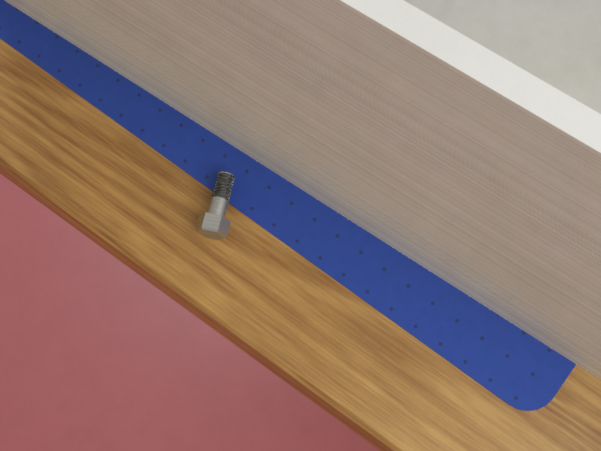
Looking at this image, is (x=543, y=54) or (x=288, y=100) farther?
(x=543, y=54)

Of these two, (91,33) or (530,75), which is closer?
(530,75)

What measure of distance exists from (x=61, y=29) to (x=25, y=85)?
3.1cm

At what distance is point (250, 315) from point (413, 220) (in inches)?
3.34

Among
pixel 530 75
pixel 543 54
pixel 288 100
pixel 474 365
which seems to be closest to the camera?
pixel 530 75

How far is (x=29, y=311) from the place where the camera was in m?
1.16

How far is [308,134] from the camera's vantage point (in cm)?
39.0

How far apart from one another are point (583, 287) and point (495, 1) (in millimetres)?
179

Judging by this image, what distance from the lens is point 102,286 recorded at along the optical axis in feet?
3.84

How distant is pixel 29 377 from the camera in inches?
44.76

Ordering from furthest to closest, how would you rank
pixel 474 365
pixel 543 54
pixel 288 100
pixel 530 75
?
pixel 543 54 → pixel 474 365 → pixel 288 100 → pixel 530 75

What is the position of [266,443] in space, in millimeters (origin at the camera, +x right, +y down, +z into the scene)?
(-38, 239, 1110)

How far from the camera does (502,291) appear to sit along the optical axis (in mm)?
405

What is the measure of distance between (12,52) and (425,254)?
0.711 ft

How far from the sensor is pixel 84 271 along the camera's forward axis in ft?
3.86

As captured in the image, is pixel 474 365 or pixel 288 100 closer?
pixel 288 100

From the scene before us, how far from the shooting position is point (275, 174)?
0.45m

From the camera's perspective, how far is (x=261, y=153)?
0.44 m

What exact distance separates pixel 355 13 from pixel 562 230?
0.10 m

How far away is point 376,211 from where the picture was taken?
0.42 metres

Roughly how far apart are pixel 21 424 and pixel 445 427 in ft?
2.64

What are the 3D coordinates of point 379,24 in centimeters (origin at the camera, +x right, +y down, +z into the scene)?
(2.2, -5.7, 28.6)

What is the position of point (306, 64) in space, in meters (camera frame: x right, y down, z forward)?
(0.002, -0.054, 0.337)
